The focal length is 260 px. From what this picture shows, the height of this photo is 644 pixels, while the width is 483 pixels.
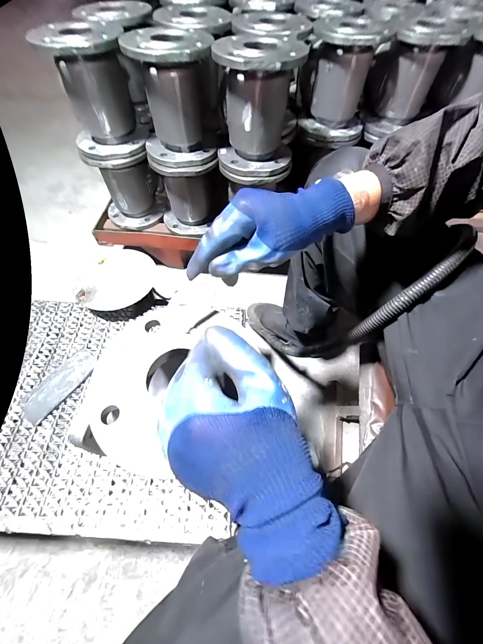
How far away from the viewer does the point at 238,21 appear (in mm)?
600

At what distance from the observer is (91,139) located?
2.101 ft

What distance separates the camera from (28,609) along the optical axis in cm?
45.7

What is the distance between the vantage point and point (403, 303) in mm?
337

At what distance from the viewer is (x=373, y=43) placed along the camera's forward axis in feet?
1.85

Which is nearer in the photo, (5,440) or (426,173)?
(426,173)

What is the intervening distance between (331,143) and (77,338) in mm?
809

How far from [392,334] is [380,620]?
1.002 ft

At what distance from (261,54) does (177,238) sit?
17.16 inches

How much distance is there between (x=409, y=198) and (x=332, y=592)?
302mm

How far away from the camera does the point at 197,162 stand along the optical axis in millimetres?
635

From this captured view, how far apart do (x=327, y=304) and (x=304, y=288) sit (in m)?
0.06

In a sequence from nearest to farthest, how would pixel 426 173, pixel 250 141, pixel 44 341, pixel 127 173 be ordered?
1. pixel 426 173
2. pixel 44 341
3. pixel 250 141
4. pixel 127 173

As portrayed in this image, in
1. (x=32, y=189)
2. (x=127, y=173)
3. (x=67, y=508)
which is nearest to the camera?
(x=67, y=508)

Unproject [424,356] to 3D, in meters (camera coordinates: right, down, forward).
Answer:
(0.217, 0.041, 0.313)

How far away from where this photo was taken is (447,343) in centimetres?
30.1

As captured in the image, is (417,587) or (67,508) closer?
(417,587)

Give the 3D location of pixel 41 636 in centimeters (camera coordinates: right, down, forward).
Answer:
(-33.5, 52.7, 44.1)

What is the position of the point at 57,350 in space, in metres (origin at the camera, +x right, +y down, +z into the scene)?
(-0.357, 0.055, 0.511)

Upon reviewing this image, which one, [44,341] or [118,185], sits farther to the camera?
[118,185]

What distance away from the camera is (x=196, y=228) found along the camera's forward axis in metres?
0.80

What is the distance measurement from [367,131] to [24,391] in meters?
1.04

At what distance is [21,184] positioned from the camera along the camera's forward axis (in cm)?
98.9
